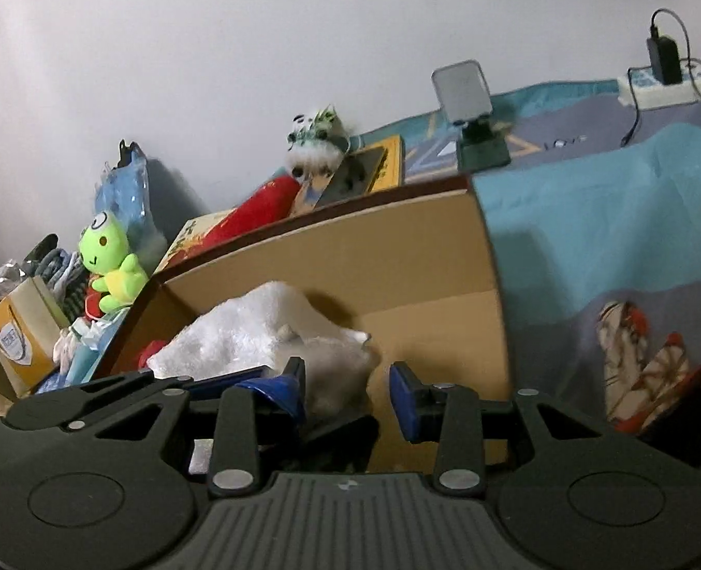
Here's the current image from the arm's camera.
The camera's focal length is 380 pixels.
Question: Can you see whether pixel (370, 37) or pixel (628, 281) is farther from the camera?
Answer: Pixel (370, 37)

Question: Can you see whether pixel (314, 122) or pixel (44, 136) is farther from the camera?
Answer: Pixel (44, 136)

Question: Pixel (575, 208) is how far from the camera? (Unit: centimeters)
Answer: 32.2 cm

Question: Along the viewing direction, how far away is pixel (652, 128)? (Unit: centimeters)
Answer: 34.2 cm

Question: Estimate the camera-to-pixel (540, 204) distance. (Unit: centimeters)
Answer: 35.0 cm

